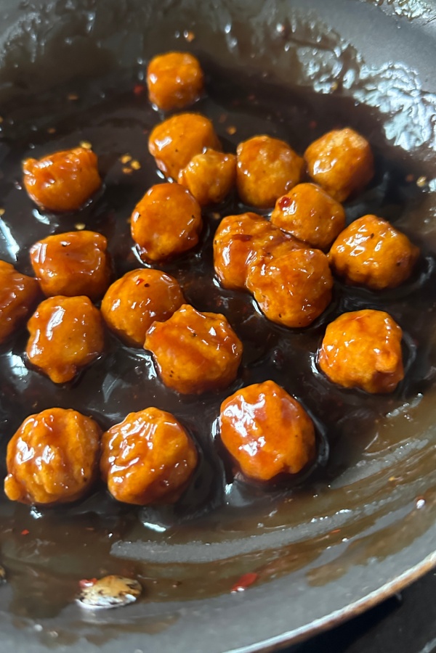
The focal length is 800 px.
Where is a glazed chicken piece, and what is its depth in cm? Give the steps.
Pixel: (267, 432)
Opposite edges: (233, 394), (301, 470)
Span in the image = sqrt((301 - 233)**2 + (470 - 394)**2) = 102 px
Actual span ~ 3.3 cm
Distance = focal length * actual span / span in the image = 800 * 3.3 / 102 = 25.9 cm
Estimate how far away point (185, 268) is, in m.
0.307
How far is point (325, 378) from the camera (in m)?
0.280
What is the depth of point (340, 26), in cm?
33.5
